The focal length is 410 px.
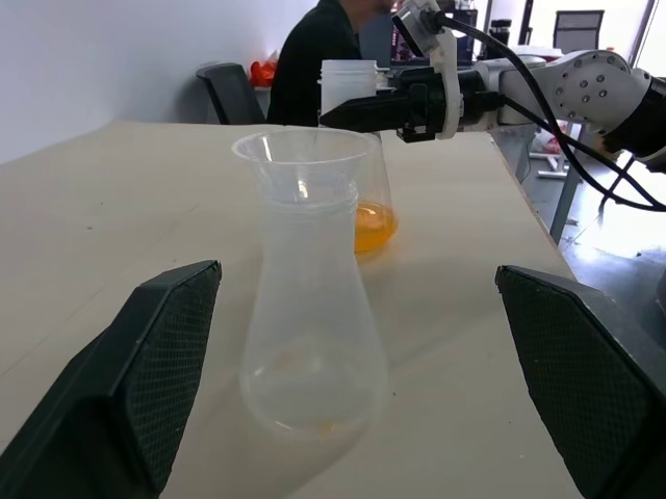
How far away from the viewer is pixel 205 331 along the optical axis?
89mm

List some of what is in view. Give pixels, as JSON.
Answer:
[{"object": "bottle", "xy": [309, 285]}]

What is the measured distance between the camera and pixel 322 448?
0.654 ft

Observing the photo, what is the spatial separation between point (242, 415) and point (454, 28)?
10.81 inches

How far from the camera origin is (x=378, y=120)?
0.959 feet

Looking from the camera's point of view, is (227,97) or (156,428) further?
(227,97)

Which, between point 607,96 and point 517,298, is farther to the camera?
point 607,96

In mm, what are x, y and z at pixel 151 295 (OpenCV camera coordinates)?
(-32, 8, 72)

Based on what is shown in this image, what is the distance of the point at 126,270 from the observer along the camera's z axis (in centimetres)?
33.9

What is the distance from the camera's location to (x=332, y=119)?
11.46 inches

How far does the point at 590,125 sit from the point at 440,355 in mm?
222

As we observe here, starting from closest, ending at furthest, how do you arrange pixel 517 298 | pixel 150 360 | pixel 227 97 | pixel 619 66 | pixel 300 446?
pixel 150 360 → pixel 517 298 → pixel 300 446 → pixel 619 66 → pixel 227 97

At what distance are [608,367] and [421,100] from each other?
0.259m

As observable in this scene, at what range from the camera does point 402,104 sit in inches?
11.38

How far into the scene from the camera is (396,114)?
292mm

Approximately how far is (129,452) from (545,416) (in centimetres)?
7.5

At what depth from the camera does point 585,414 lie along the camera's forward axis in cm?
6.7

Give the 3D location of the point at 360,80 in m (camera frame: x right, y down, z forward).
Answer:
(0.021, -0.121, 0.286)
